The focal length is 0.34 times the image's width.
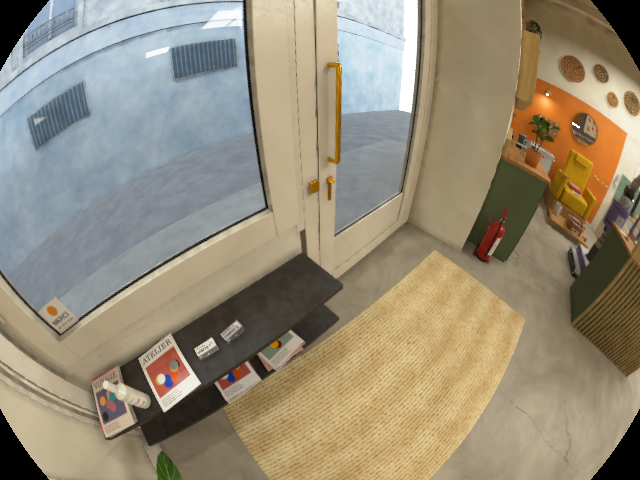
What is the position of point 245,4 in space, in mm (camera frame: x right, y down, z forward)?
(-211, -667, 328)

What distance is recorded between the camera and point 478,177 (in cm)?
129.6

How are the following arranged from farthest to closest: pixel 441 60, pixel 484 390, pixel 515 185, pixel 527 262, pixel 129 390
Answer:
pixel 527 262 → pixel 515 185 → pixel 441 60 → pixel 484 390 → pixel 129 390

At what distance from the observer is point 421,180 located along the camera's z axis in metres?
1.71

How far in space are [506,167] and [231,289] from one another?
81.46 inches

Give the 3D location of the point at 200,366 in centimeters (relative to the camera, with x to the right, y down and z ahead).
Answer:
(-44.5, 47.1, 63.2)

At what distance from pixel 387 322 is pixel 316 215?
80.7cm

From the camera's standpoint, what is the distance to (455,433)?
672 millimetres

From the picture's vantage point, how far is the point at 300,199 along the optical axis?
0.90 meters

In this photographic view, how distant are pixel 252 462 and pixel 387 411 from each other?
2.447 ft

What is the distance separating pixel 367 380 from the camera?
992 mm

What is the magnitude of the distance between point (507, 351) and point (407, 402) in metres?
0.83

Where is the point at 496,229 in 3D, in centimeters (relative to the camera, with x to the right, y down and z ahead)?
(144.7, -8.6, 137.7)

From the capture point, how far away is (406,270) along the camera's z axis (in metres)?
1.58

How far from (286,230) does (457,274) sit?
1427 millimetres

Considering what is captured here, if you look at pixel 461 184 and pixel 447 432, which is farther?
pixel 461 184

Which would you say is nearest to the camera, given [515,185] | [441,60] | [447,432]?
[447,432]

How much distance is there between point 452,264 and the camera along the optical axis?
1.59 m

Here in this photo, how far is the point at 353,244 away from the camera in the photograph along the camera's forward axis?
1467 mm

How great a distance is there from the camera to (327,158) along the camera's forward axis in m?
0.88

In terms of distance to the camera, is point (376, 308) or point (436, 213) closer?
point (376, 308)

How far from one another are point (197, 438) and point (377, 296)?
1446mm
